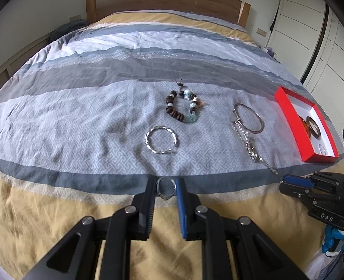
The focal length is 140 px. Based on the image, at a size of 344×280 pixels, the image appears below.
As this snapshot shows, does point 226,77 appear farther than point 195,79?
Yes

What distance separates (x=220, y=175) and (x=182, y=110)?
111mm

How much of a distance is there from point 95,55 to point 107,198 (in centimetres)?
44.6

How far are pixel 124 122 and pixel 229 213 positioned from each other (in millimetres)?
174

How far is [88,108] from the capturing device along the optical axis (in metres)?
0.200

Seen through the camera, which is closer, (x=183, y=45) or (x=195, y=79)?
(x=195, y=79)

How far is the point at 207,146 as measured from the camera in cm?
18.1

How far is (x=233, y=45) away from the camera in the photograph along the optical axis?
2.186ft

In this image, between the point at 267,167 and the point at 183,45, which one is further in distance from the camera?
the point at 183,45

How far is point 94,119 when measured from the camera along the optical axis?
0.184 m

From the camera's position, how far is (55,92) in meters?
0.221

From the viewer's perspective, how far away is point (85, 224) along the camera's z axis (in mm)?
57

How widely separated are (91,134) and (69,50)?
57.6cm

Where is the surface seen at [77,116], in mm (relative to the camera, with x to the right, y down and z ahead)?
(-148, -40, 187)

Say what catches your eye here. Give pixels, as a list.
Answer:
- silver ring [166, 188]

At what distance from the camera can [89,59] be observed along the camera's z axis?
333mm

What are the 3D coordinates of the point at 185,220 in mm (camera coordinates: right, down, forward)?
(8, 47, 74)

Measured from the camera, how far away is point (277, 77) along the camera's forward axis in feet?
1.541
